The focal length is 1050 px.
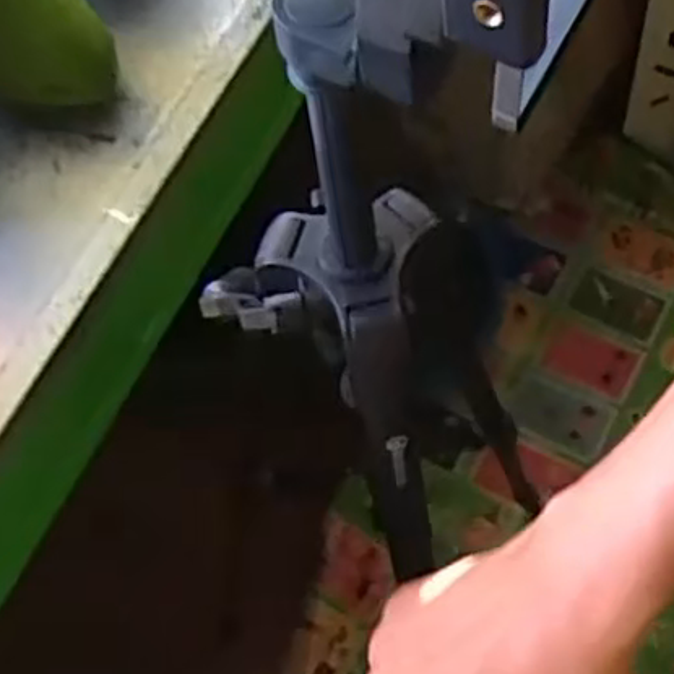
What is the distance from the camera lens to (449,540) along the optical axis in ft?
4.066

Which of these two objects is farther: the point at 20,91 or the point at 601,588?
the point at 20,91

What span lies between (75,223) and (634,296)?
1.038 m

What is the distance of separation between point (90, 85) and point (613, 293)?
1038 millimetres

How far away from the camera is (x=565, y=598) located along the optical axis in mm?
355

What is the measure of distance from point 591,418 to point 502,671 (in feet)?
3.206

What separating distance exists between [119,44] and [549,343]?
2.959 feet

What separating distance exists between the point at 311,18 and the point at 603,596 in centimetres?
20.9

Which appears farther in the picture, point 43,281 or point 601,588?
point 43,281

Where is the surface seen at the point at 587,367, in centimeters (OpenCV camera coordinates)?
(32.5, 4.1, 133.6)

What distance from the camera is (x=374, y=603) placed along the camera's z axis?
47.03 inches

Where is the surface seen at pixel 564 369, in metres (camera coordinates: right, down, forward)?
(0.295, 0.043, 1.339)

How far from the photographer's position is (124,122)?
55.0 centimetres

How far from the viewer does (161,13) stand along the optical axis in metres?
0.585

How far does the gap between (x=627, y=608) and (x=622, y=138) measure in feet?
3.762

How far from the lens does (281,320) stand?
427 millimetres

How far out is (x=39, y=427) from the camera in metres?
0.574

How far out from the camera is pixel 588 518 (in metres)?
0.362

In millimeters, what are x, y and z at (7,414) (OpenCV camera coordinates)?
(-140, 33, 492)

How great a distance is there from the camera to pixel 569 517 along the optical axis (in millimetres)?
370
